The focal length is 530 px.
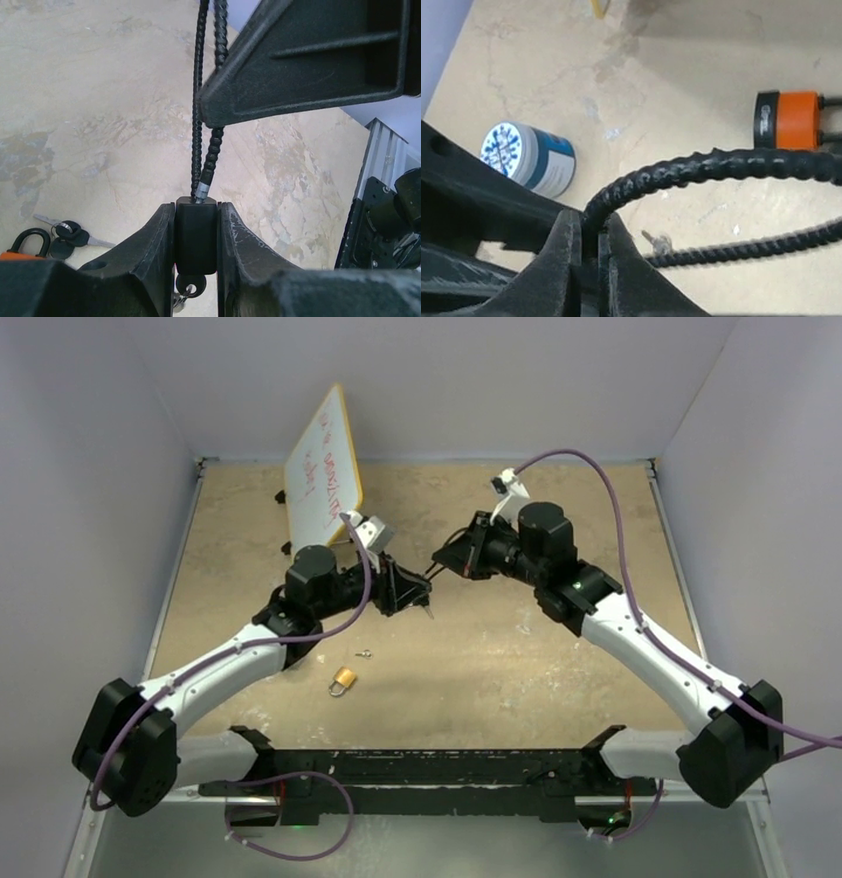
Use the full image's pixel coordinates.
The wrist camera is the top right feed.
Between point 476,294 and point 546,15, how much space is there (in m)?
0.468

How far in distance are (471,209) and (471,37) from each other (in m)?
0.532

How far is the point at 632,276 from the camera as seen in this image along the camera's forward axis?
95 mm

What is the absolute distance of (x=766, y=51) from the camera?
0.419 metres

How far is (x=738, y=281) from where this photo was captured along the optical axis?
0.394m

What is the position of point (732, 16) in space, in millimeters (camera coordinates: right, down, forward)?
(83, -118, 444)

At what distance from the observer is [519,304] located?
0.080 metres

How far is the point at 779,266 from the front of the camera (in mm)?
378

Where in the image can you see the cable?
(752,166)

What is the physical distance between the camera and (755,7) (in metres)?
0.433

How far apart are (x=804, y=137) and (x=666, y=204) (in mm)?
129

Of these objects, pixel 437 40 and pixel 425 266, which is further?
pixel 437 40

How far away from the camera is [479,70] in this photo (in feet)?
2.123

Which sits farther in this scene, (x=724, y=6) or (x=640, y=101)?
(x=640, y=101)

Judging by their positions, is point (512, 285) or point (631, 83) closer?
point (512, 285)

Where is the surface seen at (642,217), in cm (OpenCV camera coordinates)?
(0.9, 5.1, 45.7)

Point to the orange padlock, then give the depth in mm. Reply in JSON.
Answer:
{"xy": [800, 118], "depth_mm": 370}

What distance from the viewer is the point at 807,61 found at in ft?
1.306

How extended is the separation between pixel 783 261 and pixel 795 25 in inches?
7.00
